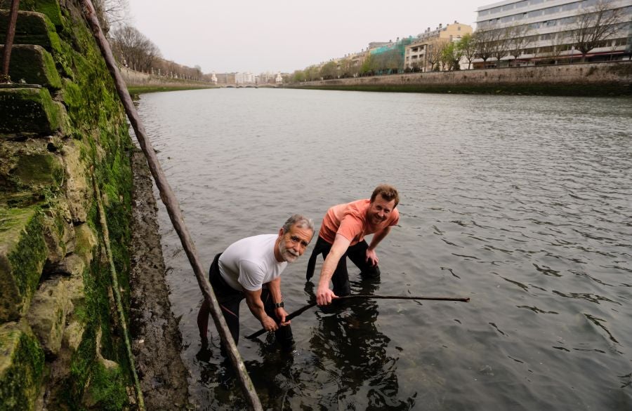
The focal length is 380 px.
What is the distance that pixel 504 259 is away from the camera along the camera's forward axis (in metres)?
7.23

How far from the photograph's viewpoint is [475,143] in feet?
61.8

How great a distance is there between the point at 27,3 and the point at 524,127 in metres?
25.0

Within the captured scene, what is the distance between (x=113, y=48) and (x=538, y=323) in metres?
65.8

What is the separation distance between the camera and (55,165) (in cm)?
264

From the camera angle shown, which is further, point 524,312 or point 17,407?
point 524,312

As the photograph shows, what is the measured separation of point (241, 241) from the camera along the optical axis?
3.90 meters

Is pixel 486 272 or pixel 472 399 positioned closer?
pixel 472 399

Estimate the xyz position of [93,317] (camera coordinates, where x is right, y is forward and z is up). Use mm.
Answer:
(-1544, 2619, -778)

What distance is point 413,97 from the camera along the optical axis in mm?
57250

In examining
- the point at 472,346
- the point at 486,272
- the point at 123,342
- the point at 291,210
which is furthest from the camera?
the point at 291,210

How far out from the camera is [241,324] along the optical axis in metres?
5.34

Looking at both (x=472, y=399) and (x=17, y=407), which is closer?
(x=17, y=407)

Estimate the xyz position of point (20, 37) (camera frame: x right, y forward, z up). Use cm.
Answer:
(-270, 344, 154)

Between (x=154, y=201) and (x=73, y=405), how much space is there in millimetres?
8089

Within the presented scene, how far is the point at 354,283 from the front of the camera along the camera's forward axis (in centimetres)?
648

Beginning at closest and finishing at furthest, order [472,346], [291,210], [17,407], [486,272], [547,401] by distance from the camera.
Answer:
[17,407]
[547,401]
[472,346]
[486,272]
[291,210]

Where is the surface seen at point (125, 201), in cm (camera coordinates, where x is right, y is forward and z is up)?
(-356, 704, 7)

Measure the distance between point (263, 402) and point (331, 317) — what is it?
1799 millimetres

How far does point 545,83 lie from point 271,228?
191 feet

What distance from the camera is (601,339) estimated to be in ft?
16.3

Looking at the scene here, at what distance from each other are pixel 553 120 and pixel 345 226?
88.9 feet

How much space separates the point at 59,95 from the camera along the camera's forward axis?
138 inches
